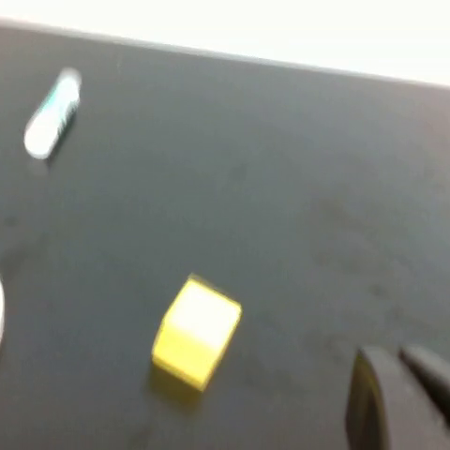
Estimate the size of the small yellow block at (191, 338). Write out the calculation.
True size ≈ 5.9 cm
Opposite edges: (172, 374), (217, 291)
Size in pixels = √((217 - 172)² + (374 - 291)²) = 94 px
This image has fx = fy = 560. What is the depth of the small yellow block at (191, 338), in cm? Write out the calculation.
Distance = focal length · true size / size in pixels = 560 · 5.9 / 94 = 35.1 cm
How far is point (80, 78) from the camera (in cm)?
57.4
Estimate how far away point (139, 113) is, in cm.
55.0
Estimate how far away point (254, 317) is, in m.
0.400
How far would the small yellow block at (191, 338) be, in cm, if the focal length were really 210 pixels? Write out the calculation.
Distance = focal length · true size / size in pixels = 210 · 5.9 / 94 = 13.2 cm
